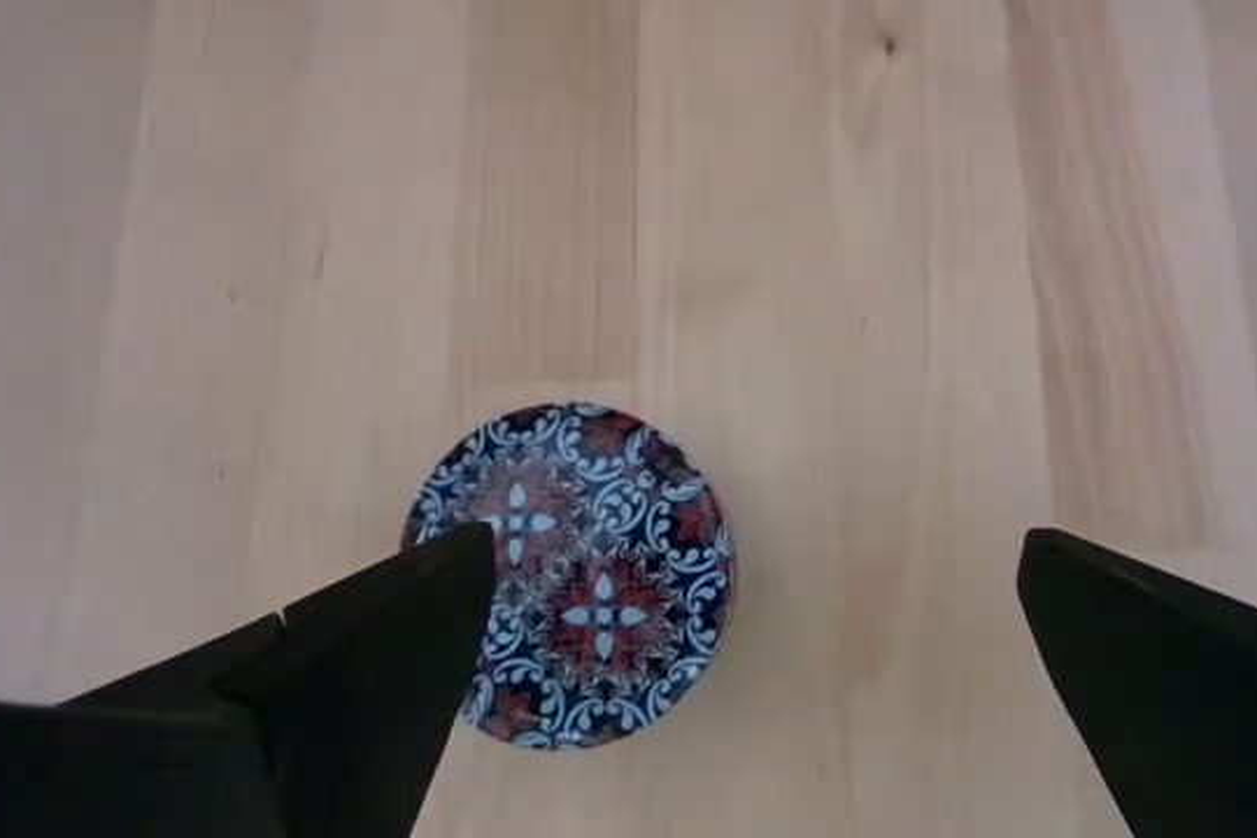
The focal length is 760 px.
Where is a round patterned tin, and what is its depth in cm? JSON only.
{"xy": [566, 473], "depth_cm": 13.7}
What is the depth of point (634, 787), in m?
0.165
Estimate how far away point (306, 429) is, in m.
0.188
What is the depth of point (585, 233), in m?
0.193
